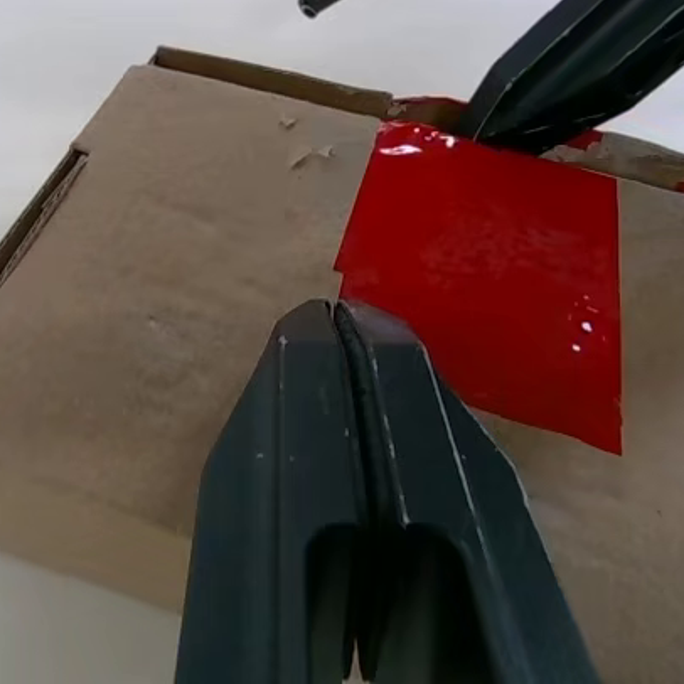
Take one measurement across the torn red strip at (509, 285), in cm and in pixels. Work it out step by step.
Physical size ≈ 4.7 cm
Endpoints: (344, 240), (618, 316)
Size in the image = √((618 − 344)² + (316 − 240)²) = 284 px
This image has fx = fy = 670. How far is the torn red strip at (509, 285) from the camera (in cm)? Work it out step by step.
Depth = focal length × physical size ÷ size in the image = 670 × 4.7 ÷ 284 = 11.1 cm
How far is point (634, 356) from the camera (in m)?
0.10
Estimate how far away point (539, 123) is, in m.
0.13
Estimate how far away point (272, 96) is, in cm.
13.3
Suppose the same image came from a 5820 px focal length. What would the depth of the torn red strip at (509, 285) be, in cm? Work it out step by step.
Depth = focal length × physical size ÷ size in the image = 5820 × 4.7 ÷ 284 = 96.3 cm
